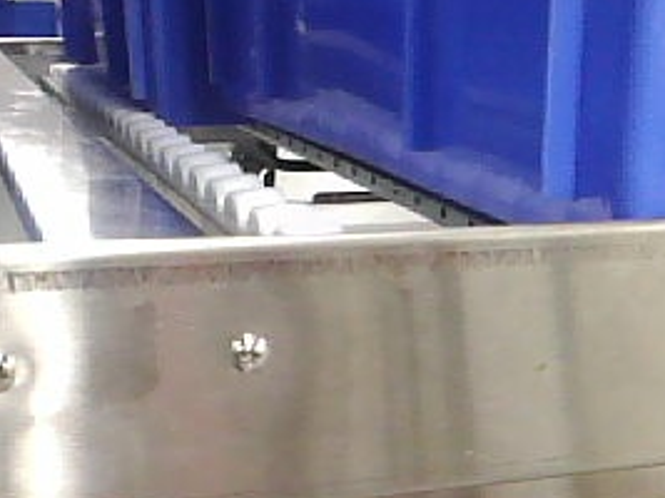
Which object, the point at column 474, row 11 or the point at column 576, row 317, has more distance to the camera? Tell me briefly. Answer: My answer is the point at column 474, row 11.
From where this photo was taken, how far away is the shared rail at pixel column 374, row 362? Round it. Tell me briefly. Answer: The depth is 30 cm.
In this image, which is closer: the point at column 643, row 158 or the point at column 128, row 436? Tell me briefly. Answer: The point at column 128, row 436 is closer.
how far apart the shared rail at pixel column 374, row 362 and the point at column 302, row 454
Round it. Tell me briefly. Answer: About 3 cm, straight-line.
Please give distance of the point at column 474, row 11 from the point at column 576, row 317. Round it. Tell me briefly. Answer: Around 14 cm, point to point.
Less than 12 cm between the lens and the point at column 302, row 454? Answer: No
